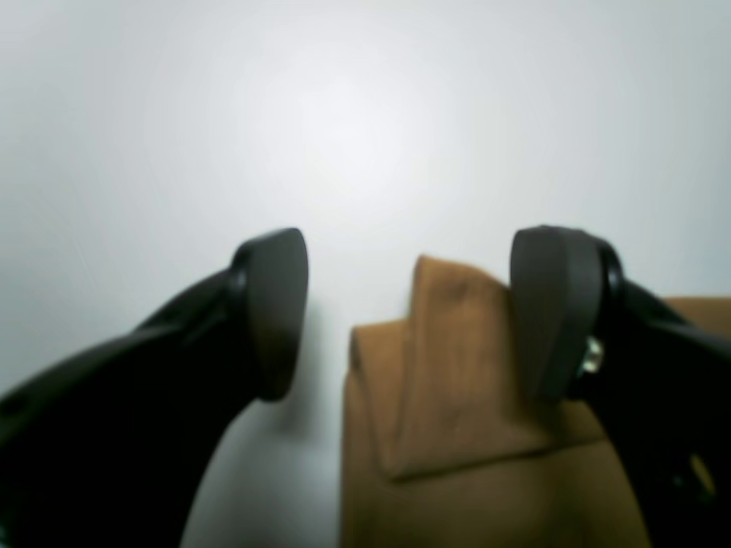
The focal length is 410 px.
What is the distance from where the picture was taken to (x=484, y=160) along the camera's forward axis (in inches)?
5.99

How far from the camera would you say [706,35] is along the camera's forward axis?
0.150 metres

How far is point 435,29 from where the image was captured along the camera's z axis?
0.156 m

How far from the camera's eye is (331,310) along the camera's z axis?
5.97 inches

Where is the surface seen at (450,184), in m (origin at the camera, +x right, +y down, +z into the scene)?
(0.032, -0.033, 0.152)

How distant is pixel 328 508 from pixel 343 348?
0.056 metres

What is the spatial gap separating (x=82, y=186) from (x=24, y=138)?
0.027 meters

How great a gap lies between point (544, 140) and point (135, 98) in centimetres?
15.0

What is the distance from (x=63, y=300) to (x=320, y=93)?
115 millimetres

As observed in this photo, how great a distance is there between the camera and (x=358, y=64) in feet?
0.514

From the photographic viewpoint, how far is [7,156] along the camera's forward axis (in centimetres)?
16.0

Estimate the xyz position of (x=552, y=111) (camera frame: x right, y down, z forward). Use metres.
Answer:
(0.072, -0.063, 0.152)

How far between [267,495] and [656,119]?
20.3cm

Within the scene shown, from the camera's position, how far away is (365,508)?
136 millimetres

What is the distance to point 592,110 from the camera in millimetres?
151

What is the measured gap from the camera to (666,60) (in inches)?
5.93

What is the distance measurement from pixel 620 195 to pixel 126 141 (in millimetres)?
183

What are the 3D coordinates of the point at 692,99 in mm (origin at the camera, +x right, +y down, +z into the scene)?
(130, -70, 149)
